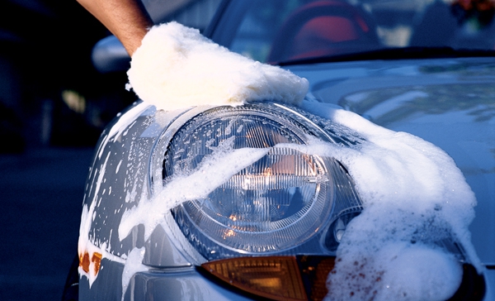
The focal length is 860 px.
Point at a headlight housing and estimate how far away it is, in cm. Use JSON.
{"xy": [262, 187], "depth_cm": 109.0}
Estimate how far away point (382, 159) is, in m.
1.125
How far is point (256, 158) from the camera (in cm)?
110.4
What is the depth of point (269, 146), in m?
1.122
